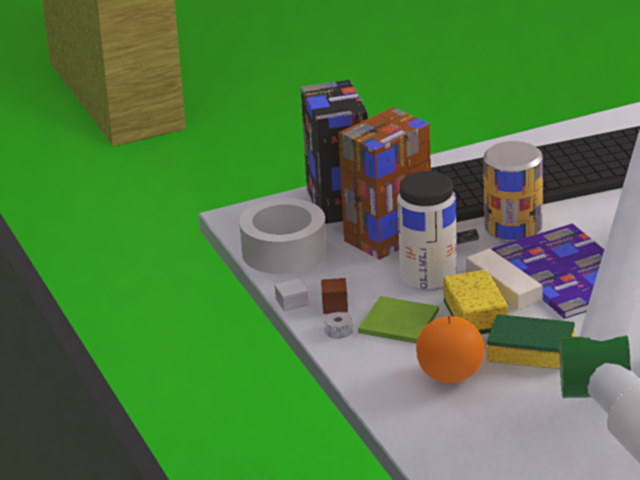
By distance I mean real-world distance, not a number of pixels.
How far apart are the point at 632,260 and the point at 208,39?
3.27m

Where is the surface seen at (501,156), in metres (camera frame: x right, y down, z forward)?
(0.228, -0.105, 2.963)

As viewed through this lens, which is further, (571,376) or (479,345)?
(479,345)

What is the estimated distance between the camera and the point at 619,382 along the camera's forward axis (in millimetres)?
2447

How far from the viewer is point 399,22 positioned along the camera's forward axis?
5.72 metres

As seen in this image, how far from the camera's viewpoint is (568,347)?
2.48 meters

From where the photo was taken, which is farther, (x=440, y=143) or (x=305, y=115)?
(x=440, y=143)

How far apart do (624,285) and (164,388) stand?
2024 mm

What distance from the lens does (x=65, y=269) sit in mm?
4809

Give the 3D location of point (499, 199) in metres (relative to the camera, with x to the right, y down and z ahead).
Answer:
(0.226, -0.051, 2.966)

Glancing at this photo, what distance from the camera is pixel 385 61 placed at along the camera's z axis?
554.8 cm

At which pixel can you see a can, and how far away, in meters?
(513,190), 2.953 meters

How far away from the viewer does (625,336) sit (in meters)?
2.49

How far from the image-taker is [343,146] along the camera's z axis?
2939mm

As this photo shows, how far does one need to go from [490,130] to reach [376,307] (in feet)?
7.90

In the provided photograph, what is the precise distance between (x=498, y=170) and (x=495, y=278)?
14.9 cm

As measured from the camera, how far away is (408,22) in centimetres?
572.3

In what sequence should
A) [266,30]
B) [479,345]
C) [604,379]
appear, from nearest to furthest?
[604,379]
[479,345]
[266,30]
